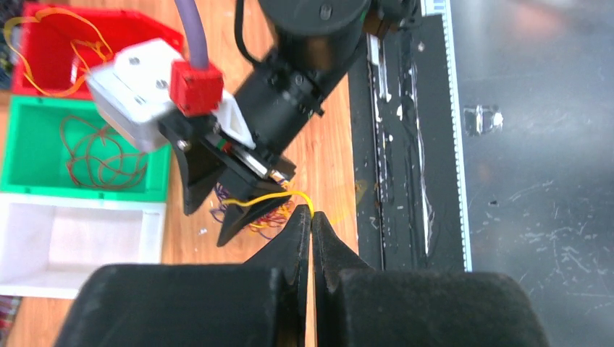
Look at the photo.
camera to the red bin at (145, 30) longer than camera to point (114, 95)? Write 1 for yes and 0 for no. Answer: 1
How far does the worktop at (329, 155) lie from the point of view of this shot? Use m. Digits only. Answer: 0.469
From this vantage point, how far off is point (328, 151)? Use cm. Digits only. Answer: 46.9
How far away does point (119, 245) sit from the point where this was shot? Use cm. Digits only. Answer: 45.0
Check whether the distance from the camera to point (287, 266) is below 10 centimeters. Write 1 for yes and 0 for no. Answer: 1
